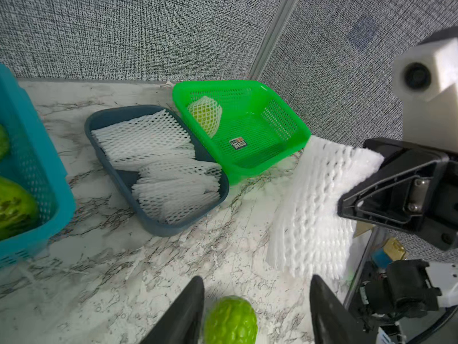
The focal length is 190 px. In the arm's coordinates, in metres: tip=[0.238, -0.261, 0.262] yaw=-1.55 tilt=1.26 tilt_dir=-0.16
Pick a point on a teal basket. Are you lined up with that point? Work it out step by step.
Teal basket: pixel (32, 166)
Spot straight below the gripper: (165, 335)
Offset right in the image ≈ -0.206 m
Offset up in the image ≈ 0.138 m
Image right, in the arm's axes = (cos(yaw), sin(yaw)) = (cos(-1.55), sin(-1.55)) = (0.021, -1.000)
Image up, in the arm's axes = (-sin(yaw), cos(yaw)) = (1.000, 0.021)
Move = offset right × image right + offset up × image up = -0.206 × (0.021, -1.000) + 0.138 × (1.000, 0.021) = (0.134, 0.209) m
Target = tip + move = (0.238, -0.261) + (0.134, 0.209) = (0.372, -0.052) m
Distance to move = √(0.134² + 0.209²) = 0.248 m
Lined up (within 0.02 m)? 0.248 ≥ 0.02, so no
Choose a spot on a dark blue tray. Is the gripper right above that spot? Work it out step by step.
Dark blue tray: pixel (103, 118)
Spot straight below the gripper: (165, 335)
Offset right in the image ≈ -0.192 m
Offset up in the image ≈ 0.266 m
Image right, in the arm's axes = (cos(yaw), sin(yaw)) = (cos(-1.55), sin(-1.55)) = (0.021, -1.000)
Image up, in the arm's axes = (-sin(yaw), cos(yaw)) = (1.000, 0.021)
Move = offset right × image right + offset up × image up = -0.192 × (0.021, -1.000) + 0.266 × (1.000, 0.021) = (0.262, 0.198) m
Target = tip + move = (0.238, -0.261) + (0.262, 0.198) = (0.500, -0.063) m
Distance to move = √(0.262² + 0.198²) = 0.328 m
Lined up (within 0.02 m)? 0.328 ≥ 0.02, so no
